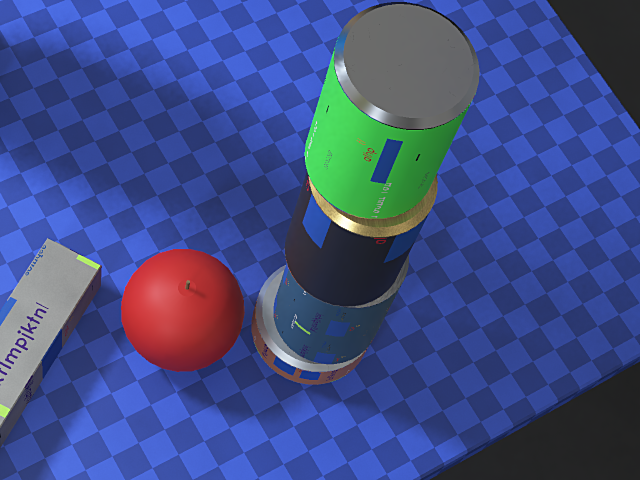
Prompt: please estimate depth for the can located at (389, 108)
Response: 72.5 cm.

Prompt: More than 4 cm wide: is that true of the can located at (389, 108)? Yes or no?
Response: Yes.

